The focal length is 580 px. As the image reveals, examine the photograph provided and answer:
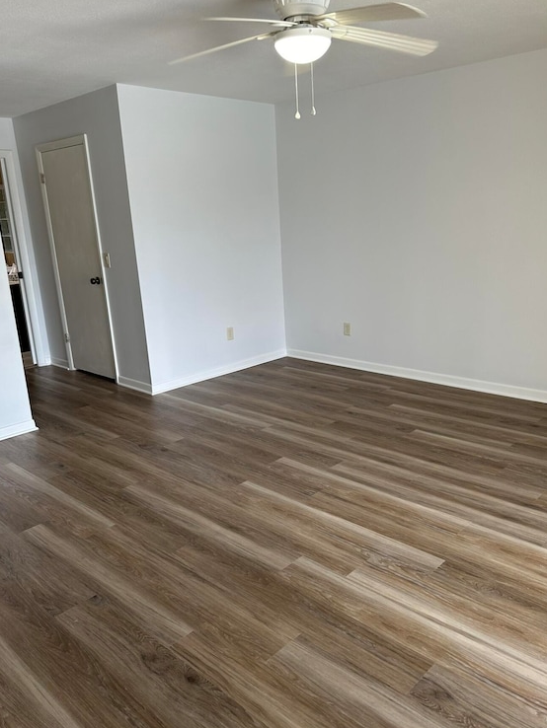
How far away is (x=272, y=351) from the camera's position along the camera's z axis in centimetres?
585

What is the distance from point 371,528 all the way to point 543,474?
1083mm

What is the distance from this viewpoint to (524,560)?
2.36 metres

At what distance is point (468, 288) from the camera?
4.45 metres

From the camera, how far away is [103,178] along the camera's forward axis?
4.71m

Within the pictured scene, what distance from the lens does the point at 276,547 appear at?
2.56 meters

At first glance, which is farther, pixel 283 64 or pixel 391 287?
pixel 391 287

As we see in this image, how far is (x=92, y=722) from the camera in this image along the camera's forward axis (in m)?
1.71

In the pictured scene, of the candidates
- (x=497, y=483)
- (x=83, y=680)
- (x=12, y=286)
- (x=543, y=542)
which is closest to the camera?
(x=83, y=680)

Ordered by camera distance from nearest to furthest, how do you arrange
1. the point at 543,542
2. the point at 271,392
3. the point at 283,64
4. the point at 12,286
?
the point at 543,542 < the point at 283,64 < the point at 271,392 < the point at 12,286

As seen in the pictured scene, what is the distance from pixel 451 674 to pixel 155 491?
182 centimetres

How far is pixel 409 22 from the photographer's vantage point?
3072 mm

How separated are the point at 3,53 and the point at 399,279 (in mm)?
3158

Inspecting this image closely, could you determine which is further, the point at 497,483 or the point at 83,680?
the point at 497,483

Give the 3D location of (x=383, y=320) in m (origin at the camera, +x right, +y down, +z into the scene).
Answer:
(0.95, -0.38, 5.04)

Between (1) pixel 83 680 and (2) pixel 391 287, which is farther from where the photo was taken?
(2) pixel 391 287

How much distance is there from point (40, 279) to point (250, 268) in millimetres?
2136

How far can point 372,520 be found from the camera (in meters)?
2.73

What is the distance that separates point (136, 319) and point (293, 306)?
1.65m

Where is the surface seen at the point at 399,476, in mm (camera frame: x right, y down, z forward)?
(684, 614, 3159)

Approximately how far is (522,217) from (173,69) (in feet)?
8.46

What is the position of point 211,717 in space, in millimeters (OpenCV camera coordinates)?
(-180, 1037, 1706)

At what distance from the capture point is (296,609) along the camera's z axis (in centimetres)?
215
